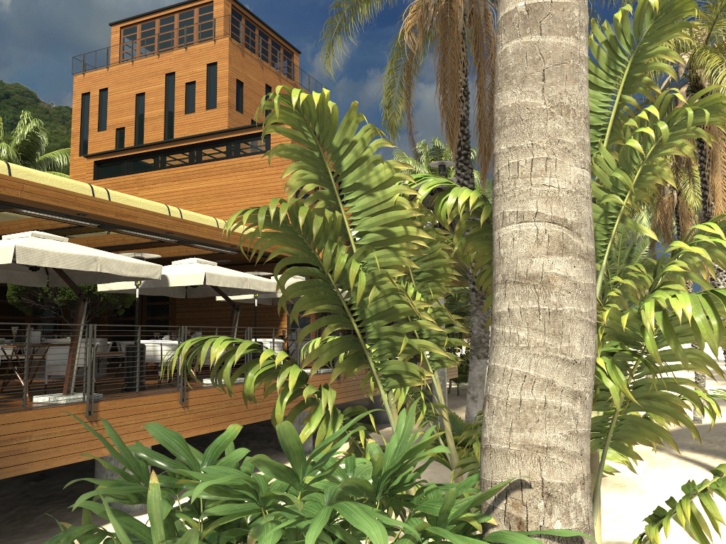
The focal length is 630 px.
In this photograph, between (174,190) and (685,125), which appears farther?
(174,190)

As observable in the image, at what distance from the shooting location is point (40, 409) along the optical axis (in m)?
7.34

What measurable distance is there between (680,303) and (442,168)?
14.3 metres

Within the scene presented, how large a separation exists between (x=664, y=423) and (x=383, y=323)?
10.9 ft

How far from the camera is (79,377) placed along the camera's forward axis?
1307cm

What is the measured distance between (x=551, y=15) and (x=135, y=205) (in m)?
12.1

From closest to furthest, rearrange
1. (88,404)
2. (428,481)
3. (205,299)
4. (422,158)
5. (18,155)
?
(88,404) → (428,481) → (205,299) → (18,155) → (422,158)

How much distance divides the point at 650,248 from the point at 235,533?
65.7 feet

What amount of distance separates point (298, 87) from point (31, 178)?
26178 millimetres

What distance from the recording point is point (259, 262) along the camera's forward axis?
1799 centimetres

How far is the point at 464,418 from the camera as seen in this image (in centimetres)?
1948

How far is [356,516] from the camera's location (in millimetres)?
1927

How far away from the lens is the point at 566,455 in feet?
7.41

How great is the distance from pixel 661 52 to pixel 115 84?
3286cm

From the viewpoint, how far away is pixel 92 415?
796 centimetres

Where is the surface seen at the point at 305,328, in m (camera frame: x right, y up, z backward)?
(-0.35, -0.42, -3.90)

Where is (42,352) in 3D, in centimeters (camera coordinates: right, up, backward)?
(-660, -190, -1294)

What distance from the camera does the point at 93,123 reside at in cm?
3295

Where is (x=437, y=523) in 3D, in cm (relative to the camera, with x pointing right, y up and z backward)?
(27, -95, -227)

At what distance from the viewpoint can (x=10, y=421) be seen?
700 cm

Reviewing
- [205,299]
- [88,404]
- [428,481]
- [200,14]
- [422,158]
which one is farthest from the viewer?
[422,158]

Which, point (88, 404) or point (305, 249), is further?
point (88, 404)

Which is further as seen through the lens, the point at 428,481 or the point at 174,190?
the point at 174,190
